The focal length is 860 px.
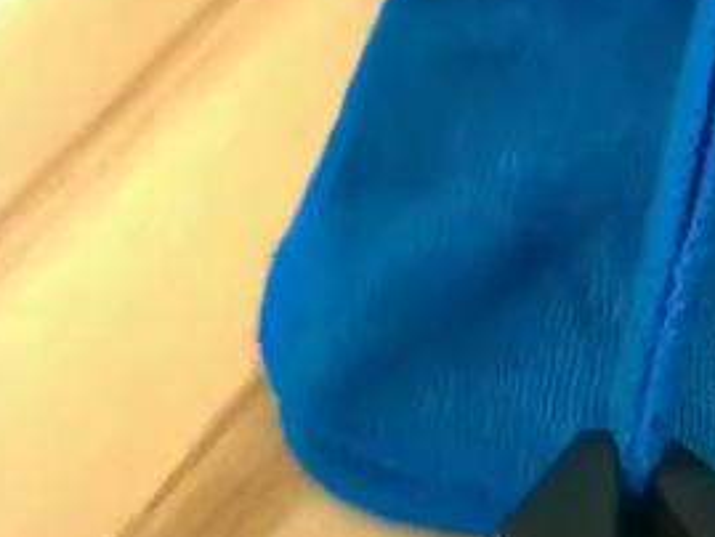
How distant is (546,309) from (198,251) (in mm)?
66

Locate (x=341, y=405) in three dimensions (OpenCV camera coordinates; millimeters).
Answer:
(-2, 24, 154)

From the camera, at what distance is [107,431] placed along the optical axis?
6.34 inches

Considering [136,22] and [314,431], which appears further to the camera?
[136,22]

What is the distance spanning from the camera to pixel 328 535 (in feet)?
0.500

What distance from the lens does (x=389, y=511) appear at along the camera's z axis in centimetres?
15.1

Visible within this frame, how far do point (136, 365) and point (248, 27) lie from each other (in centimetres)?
7.2

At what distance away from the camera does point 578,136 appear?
0.551ft

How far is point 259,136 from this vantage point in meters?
0.179

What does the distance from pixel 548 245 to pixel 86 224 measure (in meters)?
0.086

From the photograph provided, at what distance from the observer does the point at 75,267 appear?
0.564 ft

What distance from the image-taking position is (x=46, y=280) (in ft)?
0.561

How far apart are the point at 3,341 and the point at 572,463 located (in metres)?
0.114

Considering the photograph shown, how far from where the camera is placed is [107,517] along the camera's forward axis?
0.156 metres

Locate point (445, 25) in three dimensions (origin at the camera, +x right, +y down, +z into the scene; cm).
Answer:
(1.9, -4.9, 17.9)

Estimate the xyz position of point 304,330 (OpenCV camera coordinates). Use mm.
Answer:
(-9, 11, 159)

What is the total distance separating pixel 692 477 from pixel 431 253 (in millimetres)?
82

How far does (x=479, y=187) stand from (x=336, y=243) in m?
0.029

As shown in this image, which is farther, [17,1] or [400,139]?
[17,1]

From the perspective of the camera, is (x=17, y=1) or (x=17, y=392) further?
(x=17, y=1)

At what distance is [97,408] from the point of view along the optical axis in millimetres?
163
